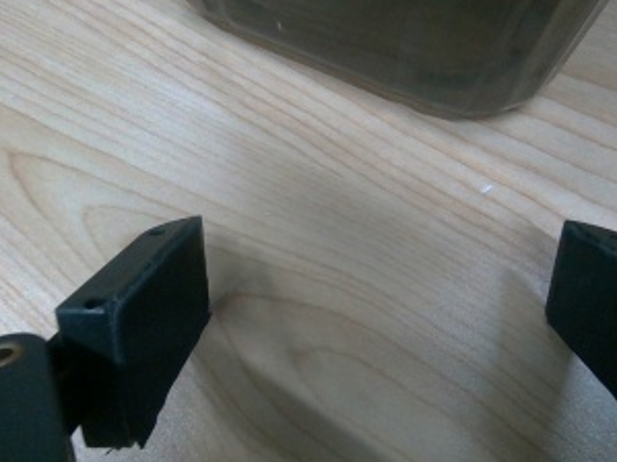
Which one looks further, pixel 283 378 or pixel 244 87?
pixel 244 87

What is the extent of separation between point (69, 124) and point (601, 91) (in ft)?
0.51

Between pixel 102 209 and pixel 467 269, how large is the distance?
3.64 inches

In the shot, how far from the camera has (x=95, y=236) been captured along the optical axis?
114mm

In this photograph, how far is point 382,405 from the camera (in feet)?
0.30

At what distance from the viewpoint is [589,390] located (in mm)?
90

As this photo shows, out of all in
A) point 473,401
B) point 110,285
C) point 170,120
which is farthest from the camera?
point 170,120

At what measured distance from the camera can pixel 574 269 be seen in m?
0.08

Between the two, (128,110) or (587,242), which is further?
(128,110)

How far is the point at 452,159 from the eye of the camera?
0.390 feet

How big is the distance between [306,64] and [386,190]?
51 mm

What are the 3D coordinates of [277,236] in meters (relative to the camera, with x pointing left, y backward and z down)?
(0.007, -0.111, 0.001)

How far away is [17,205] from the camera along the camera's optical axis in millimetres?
120

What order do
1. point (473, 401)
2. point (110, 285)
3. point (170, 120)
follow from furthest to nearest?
point (170, 120), point (473, 401), point (110, 285)

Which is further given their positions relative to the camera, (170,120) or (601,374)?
(170,120)

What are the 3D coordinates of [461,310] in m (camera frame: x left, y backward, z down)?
(-0.035, -0.100, 0.018)

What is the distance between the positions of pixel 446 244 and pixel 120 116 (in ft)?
0.32

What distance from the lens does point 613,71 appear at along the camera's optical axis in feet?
0.43

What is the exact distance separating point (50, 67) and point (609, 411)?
176mm

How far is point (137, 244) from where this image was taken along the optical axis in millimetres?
80

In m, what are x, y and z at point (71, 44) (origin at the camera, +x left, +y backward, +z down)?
(0.076, -0.147, -0.060)

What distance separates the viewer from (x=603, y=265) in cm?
7.2

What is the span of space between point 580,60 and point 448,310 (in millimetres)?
95
